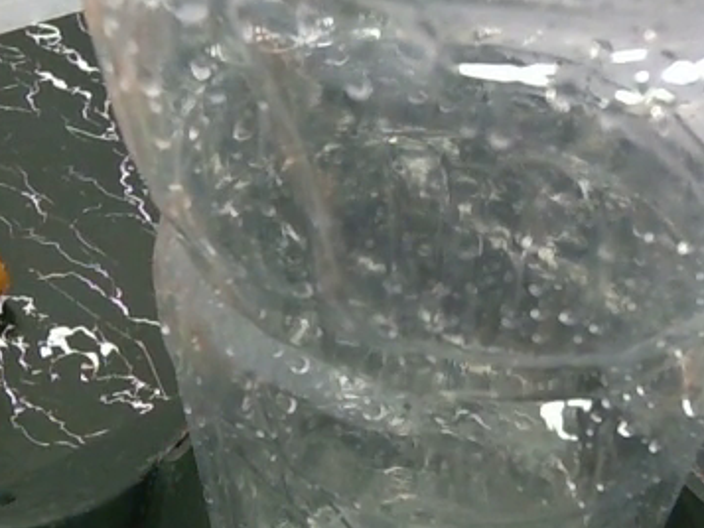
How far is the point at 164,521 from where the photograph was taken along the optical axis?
0.09 metres

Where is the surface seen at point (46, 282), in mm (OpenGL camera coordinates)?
(-197, -12, -526)

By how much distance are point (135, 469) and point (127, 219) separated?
513 millimetres

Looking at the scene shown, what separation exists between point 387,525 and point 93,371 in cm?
43.2

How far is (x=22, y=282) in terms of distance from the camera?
0.52 meters

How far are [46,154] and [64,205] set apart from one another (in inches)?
2.41

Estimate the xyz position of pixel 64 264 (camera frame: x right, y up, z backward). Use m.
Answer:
(-0.191, -0.001, -0.539)

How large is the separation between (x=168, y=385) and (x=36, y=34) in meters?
0.41

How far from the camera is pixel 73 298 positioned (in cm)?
52.0

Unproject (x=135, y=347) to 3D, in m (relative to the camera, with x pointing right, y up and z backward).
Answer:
(-0.134, -0.053, -0.500)

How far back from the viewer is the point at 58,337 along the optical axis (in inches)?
19.59

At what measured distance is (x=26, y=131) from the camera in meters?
0.63

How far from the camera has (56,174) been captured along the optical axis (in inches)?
23.68

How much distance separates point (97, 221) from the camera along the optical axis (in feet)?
1.88

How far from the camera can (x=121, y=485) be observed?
0.265 feet

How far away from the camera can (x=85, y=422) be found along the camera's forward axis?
1.505 feet

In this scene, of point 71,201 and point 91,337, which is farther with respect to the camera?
point 71,201

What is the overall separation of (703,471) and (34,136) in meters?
0.63

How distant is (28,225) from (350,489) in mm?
530
